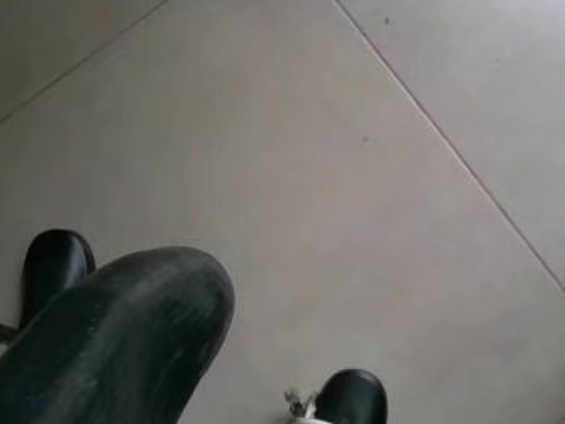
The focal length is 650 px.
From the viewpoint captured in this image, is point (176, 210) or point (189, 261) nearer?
point (189, 261)

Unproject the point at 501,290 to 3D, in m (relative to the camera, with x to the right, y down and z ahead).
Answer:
(0.216, 0.078, 0.619)

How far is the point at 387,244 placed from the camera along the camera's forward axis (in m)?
0.64

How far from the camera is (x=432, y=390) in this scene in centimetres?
62.1

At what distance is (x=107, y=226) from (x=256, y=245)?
0.16m

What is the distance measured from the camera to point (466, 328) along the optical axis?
0.62m

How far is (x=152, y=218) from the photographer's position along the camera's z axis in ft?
2.23

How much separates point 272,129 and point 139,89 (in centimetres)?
14.8

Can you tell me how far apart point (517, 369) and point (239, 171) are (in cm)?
34.0

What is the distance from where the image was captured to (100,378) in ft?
0.22

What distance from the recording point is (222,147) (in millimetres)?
676

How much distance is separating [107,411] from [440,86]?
2.048 ft

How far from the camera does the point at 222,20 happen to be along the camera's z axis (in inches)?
27.17

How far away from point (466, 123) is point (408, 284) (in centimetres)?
17.3

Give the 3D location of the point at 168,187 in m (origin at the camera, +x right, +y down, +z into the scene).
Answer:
(-0.114, -0.024, 0.681)

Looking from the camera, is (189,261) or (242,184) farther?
(242,184)

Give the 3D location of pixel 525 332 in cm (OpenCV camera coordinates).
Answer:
(23.8, 11.9, 61.2)

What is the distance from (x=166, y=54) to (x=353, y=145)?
0.22 metres

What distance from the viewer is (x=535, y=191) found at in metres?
0.62

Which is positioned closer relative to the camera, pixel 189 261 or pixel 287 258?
pixel 189 261

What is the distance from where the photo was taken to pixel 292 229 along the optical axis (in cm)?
65.7
